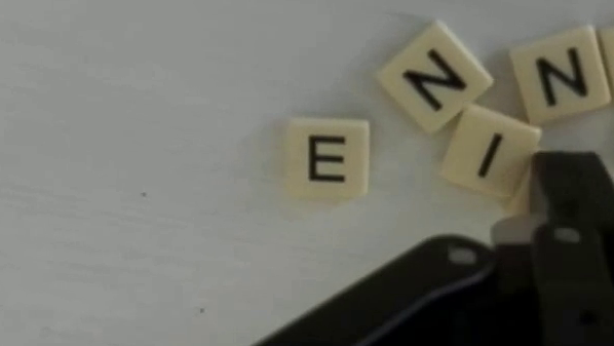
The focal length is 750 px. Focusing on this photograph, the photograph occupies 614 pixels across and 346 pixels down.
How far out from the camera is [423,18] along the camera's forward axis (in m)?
0.157

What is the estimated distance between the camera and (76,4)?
166 mm

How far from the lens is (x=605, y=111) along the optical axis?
0.524ft

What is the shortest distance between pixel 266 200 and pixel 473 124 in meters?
0.052

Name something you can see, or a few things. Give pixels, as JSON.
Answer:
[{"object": "half-hidden tile", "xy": [520, 203]}]

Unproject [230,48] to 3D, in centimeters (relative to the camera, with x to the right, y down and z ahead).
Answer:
(-1.6, -2.7, 16.6)

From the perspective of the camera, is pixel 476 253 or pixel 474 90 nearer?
pixel 476 253

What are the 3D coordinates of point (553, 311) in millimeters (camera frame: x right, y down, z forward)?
(32, 18, 97)

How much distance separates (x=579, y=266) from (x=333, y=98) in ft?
0.236

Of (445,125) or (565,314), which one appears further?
(445,125)

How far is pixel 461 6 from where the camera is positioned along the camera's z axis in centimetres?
15.4

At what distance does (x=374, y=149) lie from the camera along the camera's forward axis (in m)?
0.171

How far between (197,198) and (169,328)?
1.49 inches

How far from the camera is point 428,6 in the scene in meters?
0.155

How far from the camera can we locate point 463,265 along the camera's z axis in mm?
116

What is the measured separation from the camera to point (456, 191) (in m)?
0.174

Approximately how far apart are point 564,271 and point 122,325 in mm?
125

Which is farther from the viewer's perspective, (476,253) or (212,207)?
(212,207)
